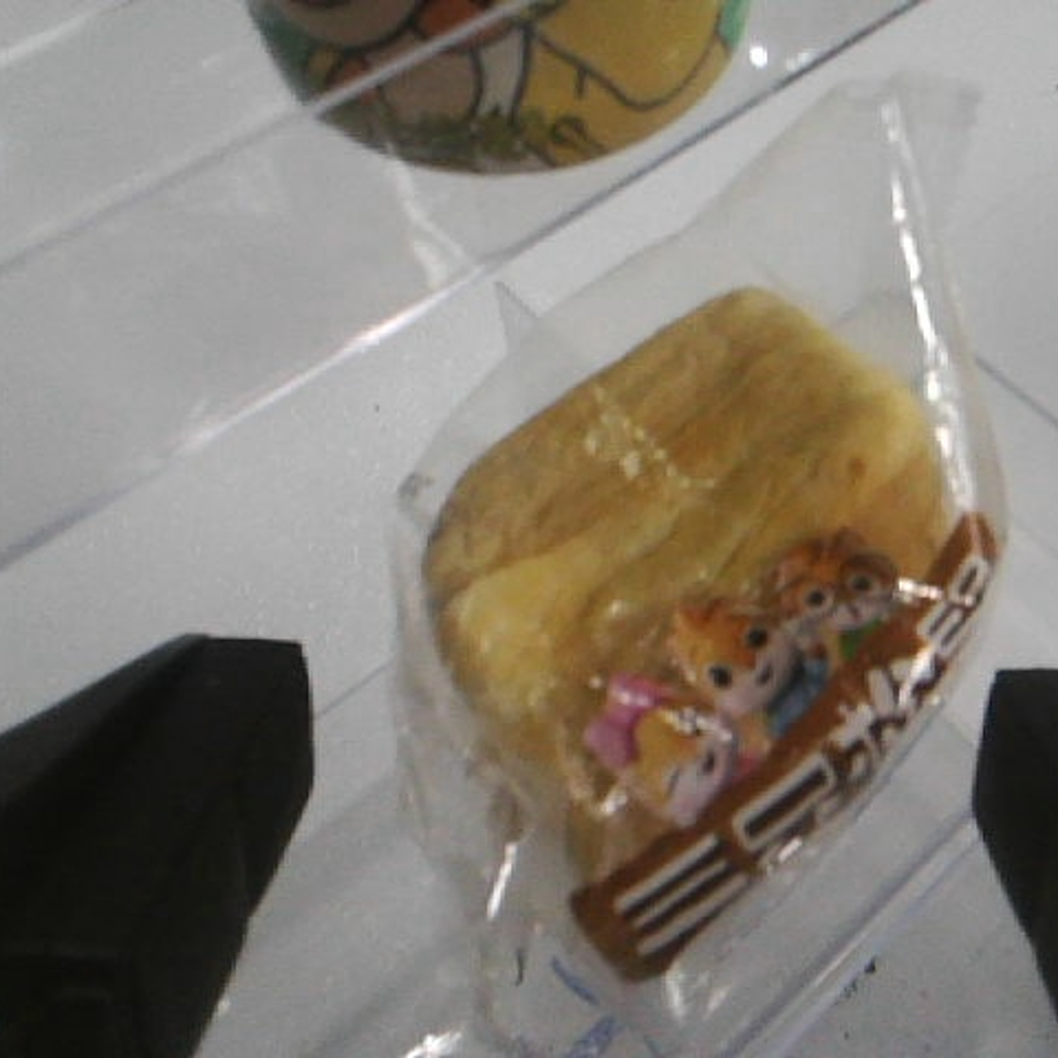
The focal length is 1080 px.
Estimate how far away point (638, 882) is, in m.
0.12
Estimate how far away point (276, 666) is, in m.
0.10
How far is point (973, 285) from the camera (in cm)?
38.8
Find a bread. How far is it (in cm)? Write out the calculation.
Position in the image: (741, 439)
Endpoints: (481, 733), (861, 356)
Apparent size = √((861 − 481)² + (733 − 356)²) = 535 px
Physical size ≈ 7.1 cm
Depth = focal length × physical size / apparent size = 1080 × 7.1 / 535 = 14.3 cm
